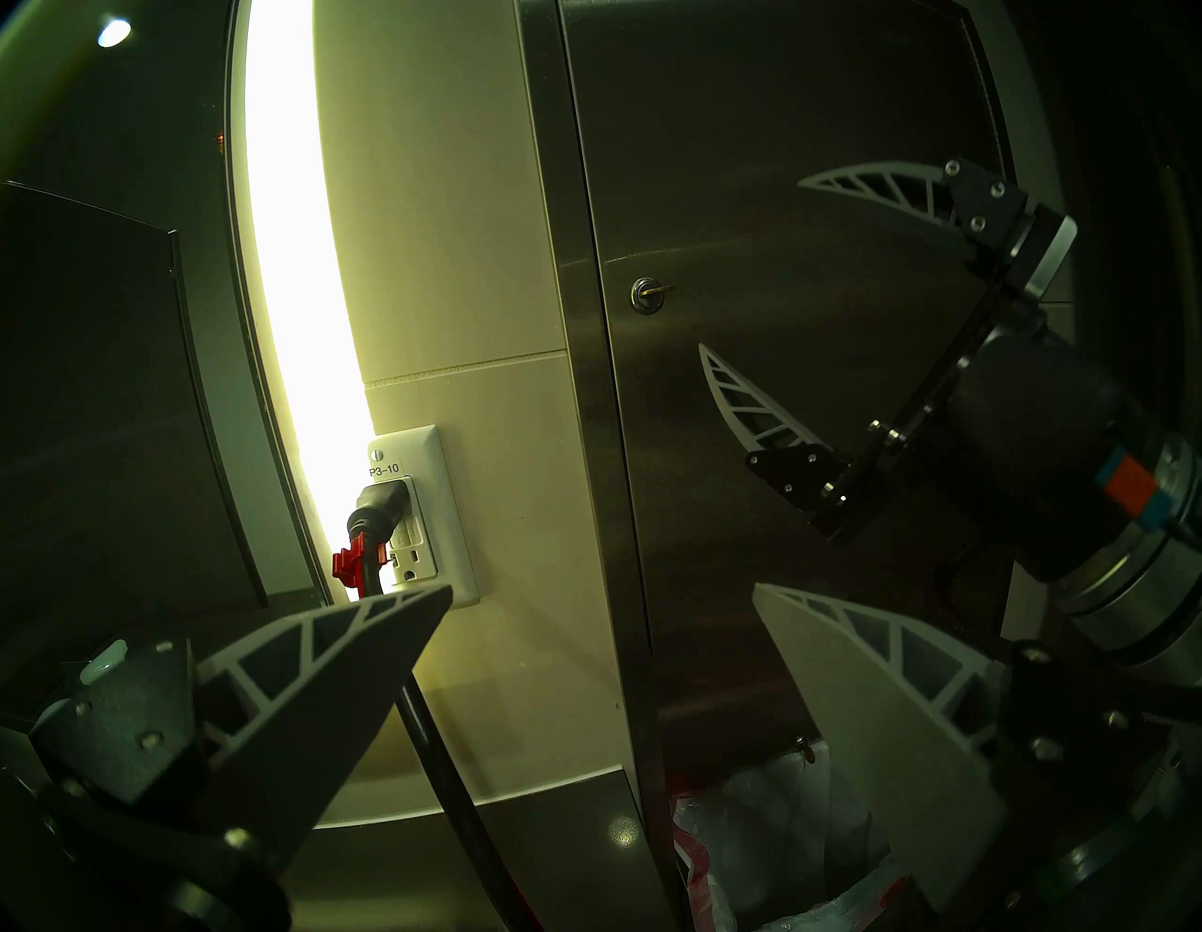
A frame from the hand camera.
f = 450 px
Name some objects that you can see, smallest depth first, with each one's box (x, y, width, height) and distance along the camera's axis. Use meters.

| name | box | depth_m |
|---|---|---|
| red plastic clip | [332, 532, 56, 66] | 0.200 |
| metal cabinet door | [561, 0, 443, 769] | 0.259 |
| metal door lock | [631, 277, 43, 38] | 0.276 |
| white wall power outlet | [367, 425, 112, 183] | 0.278 |
| clear plastic bag | [674, 741, 231, 191] | 0.515 |

